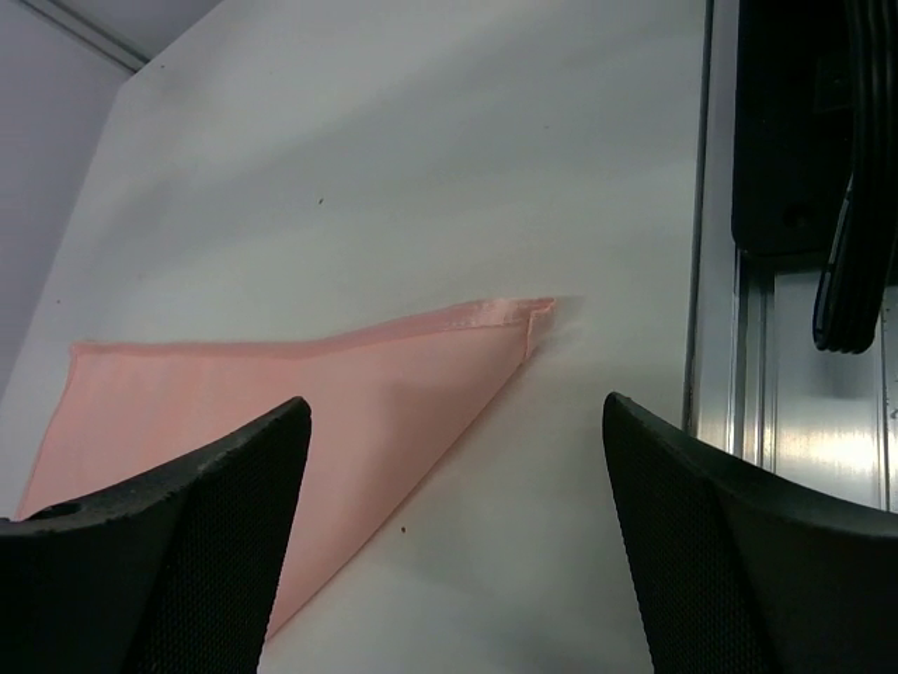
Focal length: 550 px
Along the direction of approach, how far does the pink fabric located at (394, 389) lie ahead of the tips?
0.043 metres
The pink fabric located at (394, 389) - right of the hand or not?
No
